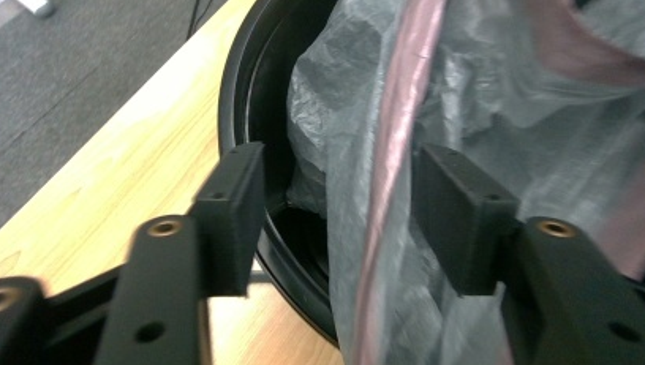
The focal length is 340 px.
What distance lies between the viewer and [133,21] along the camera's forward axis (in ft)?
4.13

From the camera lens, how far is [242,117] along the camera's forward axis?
164 mm

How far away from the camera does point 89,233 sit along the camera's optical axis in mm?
401

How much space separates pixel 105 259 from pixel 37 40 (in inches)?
50.82

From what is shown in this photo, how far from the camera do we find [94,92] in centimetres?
116.3

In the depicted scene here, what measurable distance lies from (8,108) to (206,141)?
1163mm

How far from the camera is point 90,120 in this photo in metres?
1.13

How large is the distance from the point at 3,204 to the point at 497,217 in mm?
1402

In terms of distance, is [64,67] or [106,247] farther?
[64,67]

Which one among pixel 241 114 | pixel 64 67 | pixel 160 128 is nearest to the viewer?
pixel 241 114

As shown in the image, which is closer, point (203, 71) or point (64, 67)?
point (203, 71)

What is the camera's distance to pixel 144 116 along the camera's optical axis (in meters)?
0.45

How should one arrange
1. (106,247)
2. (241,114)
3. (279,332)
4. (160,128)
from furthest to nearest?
(160,128), (106,247), (279,332), (241,114)

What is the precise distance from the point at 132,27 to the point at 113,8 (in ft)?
0.40

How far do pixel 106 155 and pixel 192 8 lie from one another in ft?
3.53

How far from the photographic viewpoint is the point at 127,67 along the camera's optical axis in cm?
119.6

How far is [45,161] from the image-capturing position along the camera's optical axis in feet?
3.56

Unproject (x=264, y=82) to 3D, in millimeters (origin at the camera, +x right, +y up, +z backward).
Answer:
(-30, 51, -177)

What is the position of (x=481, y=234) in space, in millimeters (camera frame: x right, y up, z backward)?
(36, -12, -78)

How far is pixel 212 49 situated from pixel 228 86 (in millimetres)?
368

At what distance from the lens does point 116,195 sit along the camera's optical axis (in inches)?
16.37

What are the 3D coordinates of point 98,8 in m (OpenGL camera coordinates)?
(-0.843, 0.656, -1.273)

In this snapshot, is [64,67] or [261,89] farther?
[64,67]
